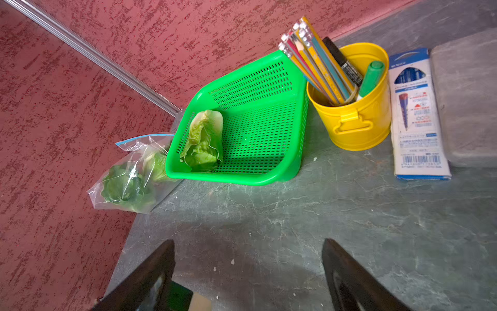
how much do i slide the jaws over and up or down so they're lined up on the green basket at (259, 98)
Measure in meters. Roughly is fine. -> Go 0.03 metres to the right and 0.00 metres up.
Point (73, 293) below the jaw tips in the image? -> Yes.
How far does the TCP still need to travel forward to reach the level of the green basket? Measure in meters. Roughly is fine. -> About 0.41 metres, forward only.
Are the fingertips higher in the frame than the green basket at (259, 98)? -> No.
